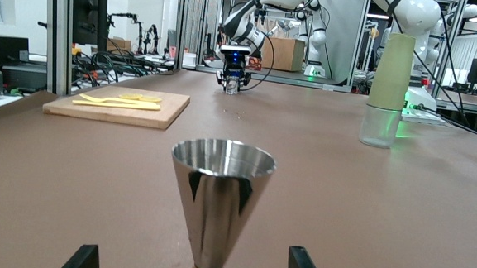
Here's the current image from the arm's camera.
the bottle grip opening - 0.064 m
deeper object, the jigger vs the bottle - the bottle
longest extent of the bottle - 0.232 m
